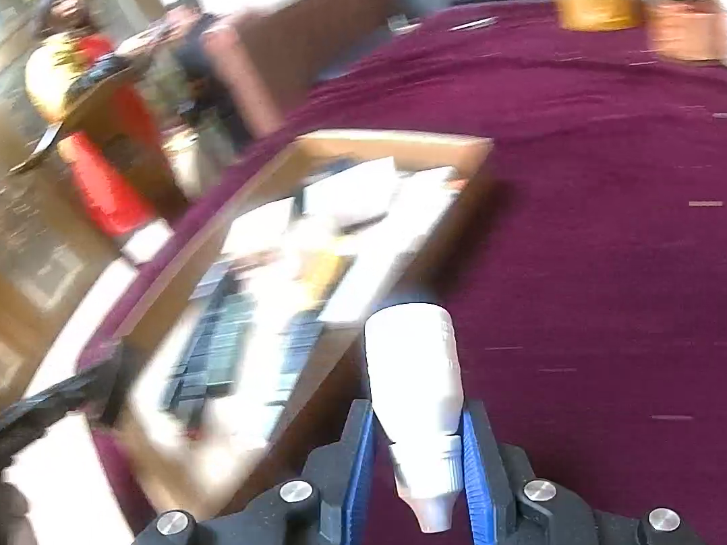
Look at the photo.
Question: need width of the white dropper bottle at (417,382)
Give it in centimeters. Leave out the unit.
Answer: 2.3

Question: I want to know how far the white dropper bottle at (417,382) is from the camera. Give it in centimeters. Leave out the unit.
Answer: 11.0

